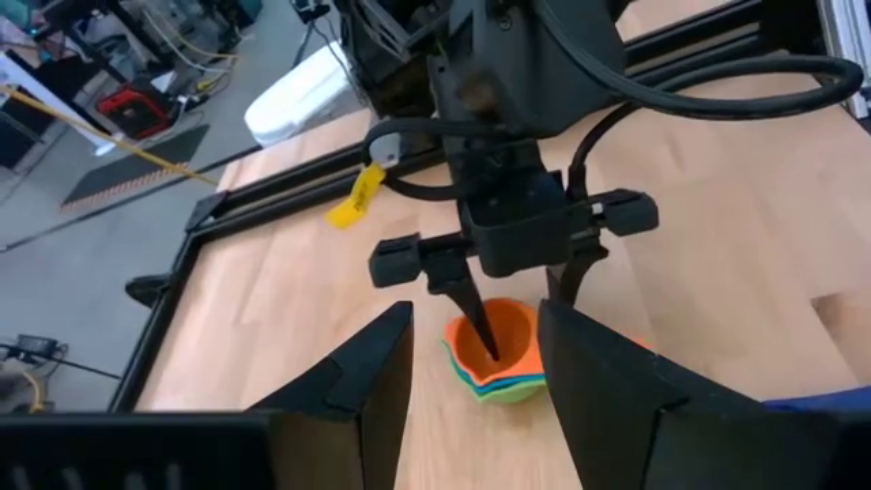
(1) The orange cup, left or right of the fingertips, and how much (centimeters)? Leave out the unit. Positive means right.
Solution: 4.1
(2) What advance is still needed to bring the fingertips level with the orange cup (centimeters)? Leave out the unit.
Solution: 17.9
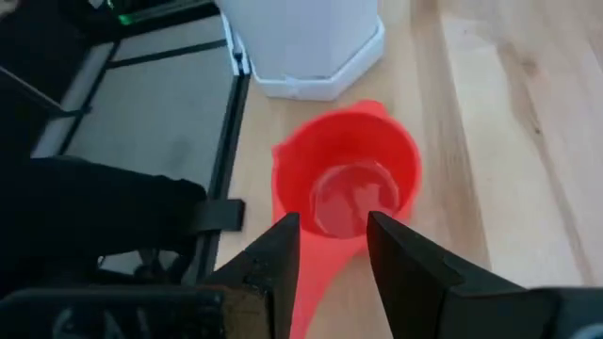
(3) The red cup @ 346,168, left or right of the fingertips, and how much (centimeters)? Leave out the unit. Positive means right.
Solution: 2.1
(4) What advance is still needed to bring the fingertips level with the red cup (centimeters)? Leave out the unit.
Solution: 11.7
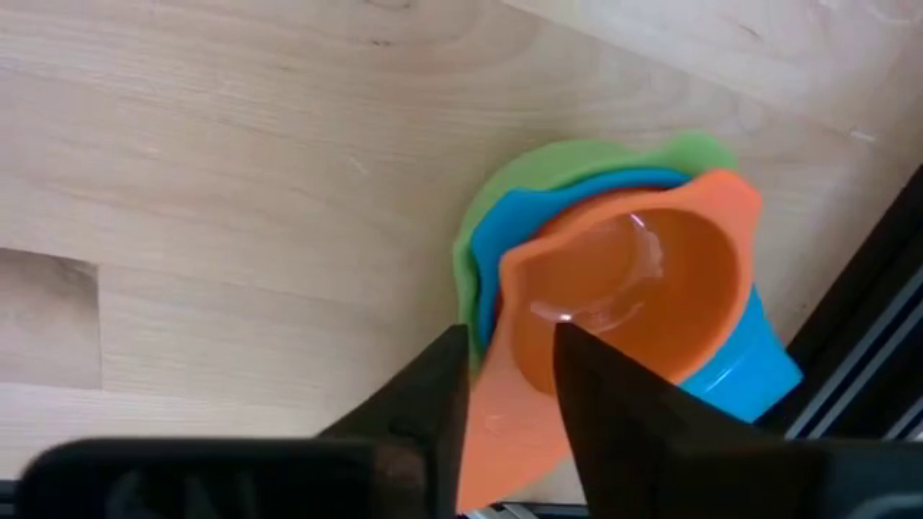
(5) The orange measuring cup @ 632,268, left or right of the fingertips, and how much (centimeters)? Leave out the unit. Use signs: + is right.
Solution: 3.7
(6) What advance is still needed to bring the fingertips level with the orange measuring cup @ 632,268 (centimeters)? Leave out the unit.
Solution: 2.8
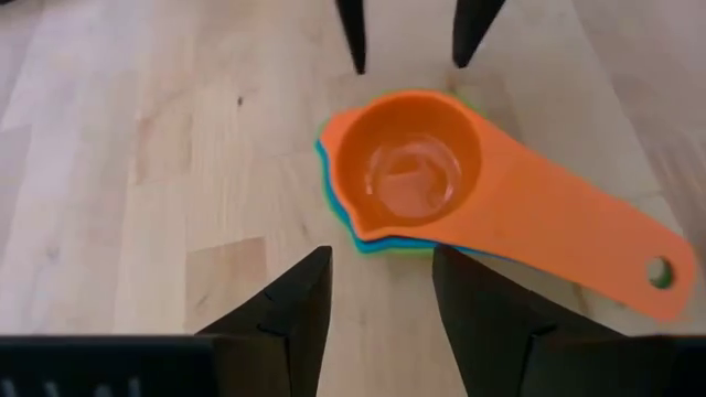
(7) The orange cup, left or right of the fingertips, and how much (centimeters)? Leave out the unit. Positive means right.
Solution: 2.6
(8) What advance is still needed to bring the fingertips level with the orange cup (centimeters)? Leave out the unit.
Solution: 5.4
